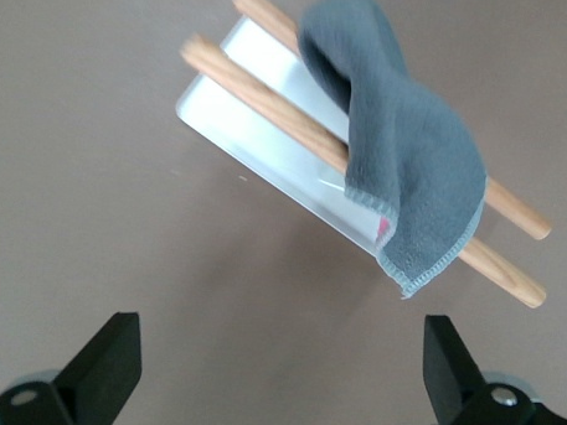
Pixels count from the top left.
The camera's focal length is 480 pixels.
Q: How far in the gripper's pointing direction does the towel seen at (405, 150) lie beyond the fingertips? Answer in centimetres. Leave out the unit.
A: 4.7
Q: For alignment with the towel seen at (405, 150), is a rightward move of the end effector required? (yes/no)
A: Yes
Q: In its own camera frame, must the tool tip rise or drop to point straight at the towel seen at (405, 150)?
A: up
